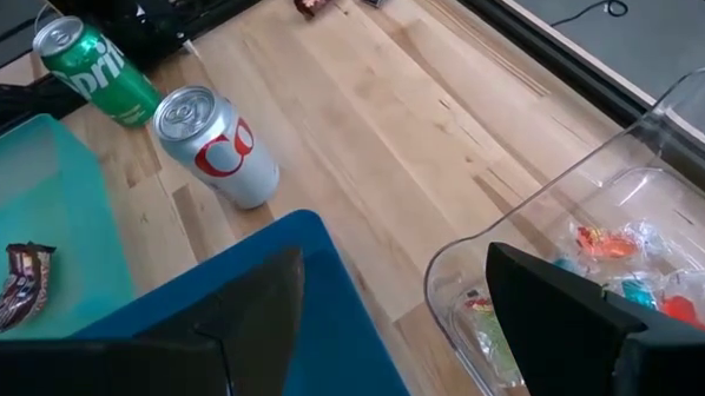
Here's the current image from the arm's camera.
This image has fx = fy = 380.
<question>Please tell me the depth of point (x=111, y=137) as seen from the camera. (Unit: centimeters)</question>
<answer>49.1 centimeters</answer>
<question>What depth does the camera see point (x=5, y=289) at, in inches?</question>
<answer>15.6 inches</answer>
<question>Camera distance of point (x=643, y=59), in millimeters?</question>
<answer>1330 millimeters</answer>
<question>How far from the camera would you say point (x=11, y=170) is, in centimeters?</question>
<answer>46.4 centimeters</answer>
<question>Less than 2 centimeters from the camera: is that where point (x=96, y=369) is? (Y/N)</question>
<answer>N</answer>
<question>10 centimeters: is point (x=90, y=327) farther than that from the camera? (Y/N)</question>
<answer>Y</answer>
